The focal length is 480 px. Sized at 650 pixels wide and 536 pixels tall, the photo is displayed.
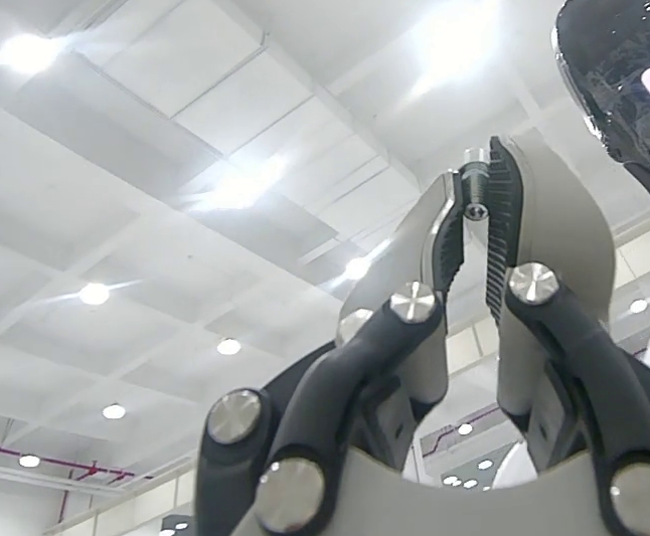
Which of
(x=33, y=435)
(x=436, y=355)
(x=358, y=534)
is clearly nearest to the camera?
(x=358, y=534)

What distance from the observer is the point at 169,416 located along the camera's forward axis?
25.098ft

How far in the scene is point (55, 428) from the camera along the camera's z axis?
771.7 cm

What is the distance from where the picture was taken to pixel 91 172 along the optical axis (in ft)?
15.677

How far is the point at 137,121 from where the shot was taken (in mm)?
4681

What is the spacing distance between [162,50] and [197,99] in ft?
1.488

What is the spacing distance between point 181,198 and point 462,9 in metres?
3.140

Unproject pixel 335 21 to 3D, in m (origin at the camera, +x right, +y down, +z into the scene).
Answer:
(0.060, -1.782, 3.367)

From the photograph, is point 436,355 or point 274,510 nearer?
point 274,510

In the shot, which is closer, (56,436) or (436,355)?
(436,355)

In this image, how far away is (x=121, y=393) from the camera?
7.292 metres

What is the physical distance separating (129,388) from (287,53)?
5.138 meters

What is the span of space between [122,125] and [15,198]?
4.081ft

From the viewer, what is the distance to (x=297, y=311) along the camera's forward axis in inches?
238.74

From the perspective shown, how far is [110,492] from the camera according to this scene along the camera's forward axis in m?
8.435

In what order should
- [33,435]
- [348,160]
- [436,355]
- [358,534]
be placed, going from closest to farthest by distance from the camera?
[358,534]
[436,355]
[348,160]
[33,435]

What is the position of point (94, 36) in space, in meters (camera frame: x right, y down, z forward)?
(-1.813, -1.811, 4.019)

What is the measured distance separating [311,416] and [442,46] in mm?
3731

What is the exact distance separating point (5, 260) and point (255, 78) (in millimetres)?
3281

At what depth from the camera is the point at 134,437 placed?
26.535ft

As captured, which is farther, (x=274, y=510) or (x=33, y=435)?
(x=33, y=435)

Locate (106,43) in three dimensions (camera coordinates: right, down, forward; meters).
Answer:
(-1.730, -1.771, 4.048)

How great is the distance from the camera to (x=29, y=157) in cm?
474.6
